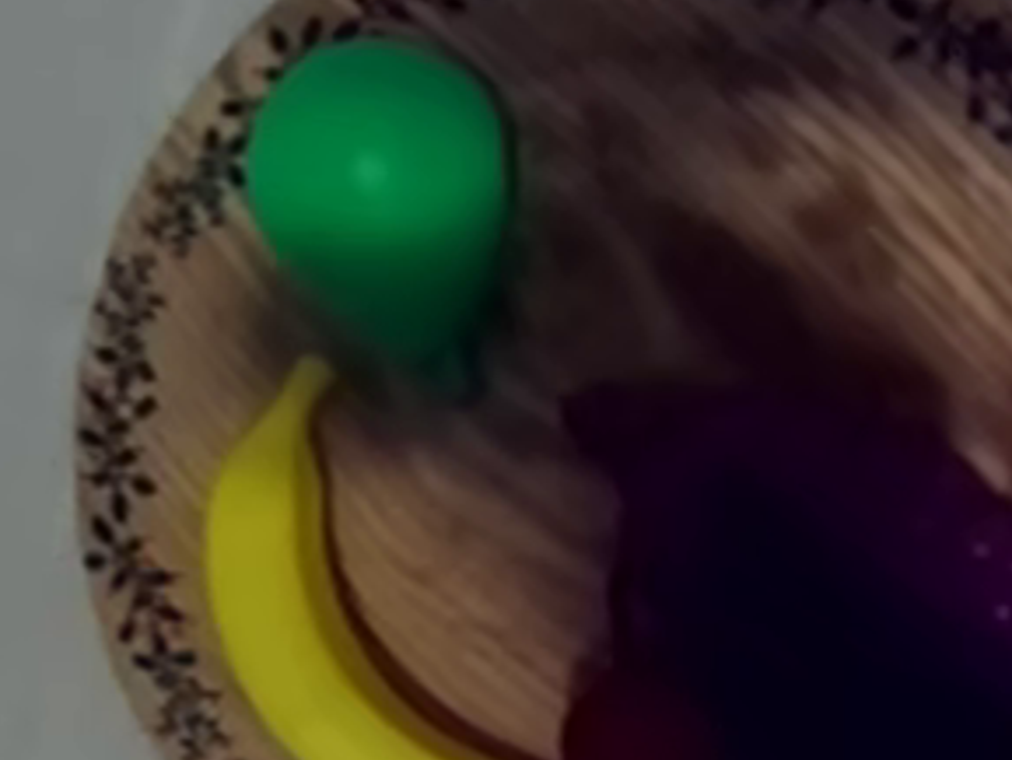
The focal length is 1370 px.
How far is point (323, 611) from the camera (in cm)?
34.0
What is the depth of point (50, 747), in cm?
38.7
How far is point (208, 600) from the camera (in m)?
0.366
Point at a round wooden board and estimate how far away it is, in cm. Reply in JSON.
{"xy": [761, 208], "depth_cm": 33.0}
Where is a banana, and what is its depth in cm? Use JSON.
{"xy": [337, 677], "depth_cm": 32.7}
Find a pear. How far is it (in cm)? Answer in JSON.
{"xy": [376, 190], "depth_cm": 30.3}
